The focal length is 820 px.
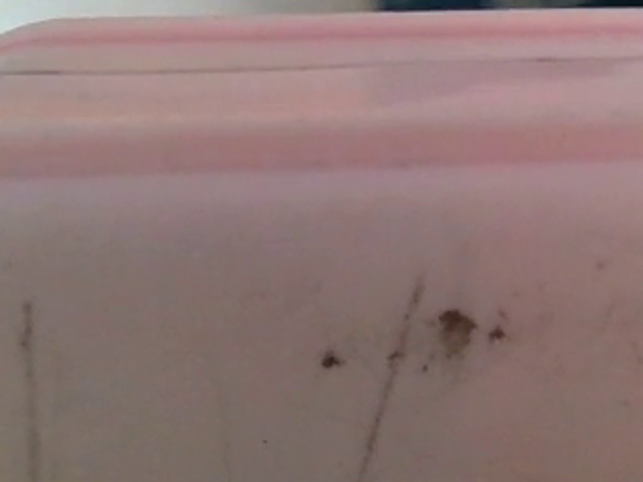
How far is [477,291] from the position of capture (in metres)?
0.06

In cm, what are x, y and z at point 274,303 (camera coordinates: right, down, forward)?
(-0.3, 0.5, 6.4)

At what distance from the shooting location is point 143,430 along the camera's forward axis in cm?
7.0

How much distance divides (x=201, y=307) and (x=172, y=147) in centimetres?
1.2

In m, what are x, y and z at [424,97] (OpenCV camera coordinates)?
(0.009, -0.012, 0.067)

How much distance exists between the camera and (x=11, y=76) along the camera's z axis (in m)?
0.07

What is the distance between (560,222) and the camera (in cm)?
6.1

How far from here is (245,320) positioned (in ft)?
0.21

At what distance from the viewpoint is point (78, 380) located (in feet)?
0.22

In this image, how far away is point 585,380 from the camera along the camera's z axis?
0.219 feet

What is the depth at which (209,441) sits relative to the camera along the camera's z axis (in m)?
0.07
